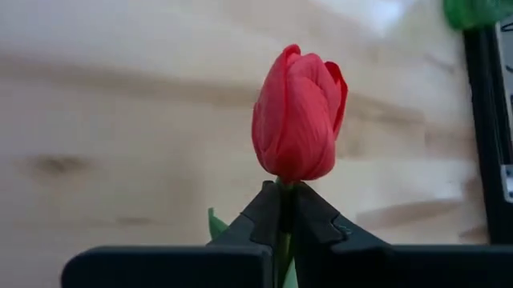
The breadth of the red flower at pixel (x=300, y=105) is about 3.3 cm.
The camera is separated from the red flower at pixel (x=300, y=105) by 8.3 cm.
